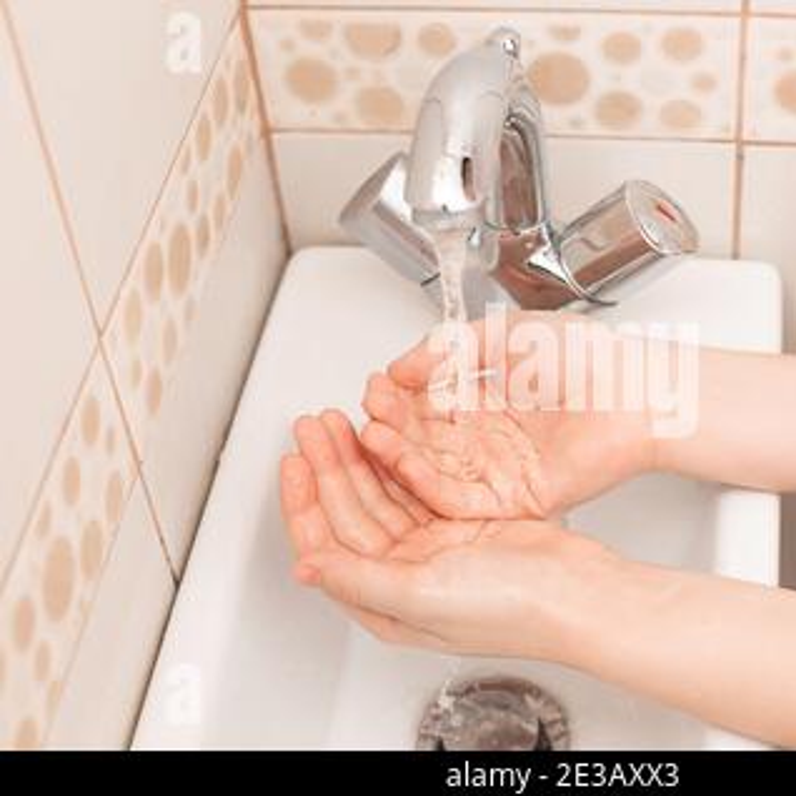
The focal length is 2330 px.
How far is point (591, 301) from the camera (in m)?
1.058
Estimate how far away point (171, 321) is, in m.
0.971
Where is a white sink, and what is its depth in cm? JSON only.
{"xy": [329, 659], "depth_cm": 103.1}
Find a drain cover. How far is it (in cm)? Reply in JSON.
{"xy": [494, 719], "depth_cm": 103.7}
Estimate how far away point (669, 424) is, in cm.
101.2
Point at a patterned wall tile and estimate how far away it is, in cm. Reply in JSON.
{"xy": [554, 56], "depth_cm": 106.4}
